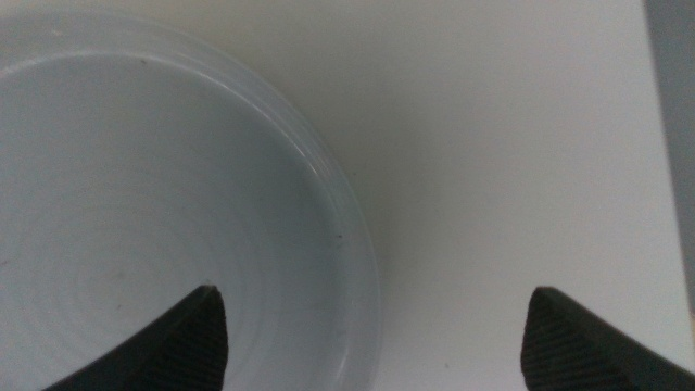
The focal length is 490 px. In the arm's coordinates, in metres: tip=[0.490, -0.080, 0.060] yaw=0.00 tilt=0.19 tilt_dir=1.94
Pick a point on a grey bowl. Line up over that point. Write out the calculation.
Grey bowl: at (142, 217)
Spot straight below the gripper: (377, 256)
Offset right in the picture ~ -0.083 m
Offset up in the picture ~ 0.011 m
Picture right, in the arm's axes = (cos(yaw), sin(yaw)) = (cos(0.00), sin(0.00)) = (1.000, 0.000)
Picture up, in the arm's axes = (-sin(yaw), cos(yaw)) = (0.000, 1.000)
Move = offset right * picture right + offset up * picture up = -0.083 * (1.000, 0.000) + 0.011 * (0.000, 1.000) = (-0.083, 0.011) m
New position = tip + move = (0.490, -0.080) + (-0.083, 0.011) = (0.407, -0.069) m
Length of the move = sqrt((-0.083)**2 + 0.011**2) = 0.084 m
Lined up before moving (within 0.02 m)? 0.084 >= 0.02, so no
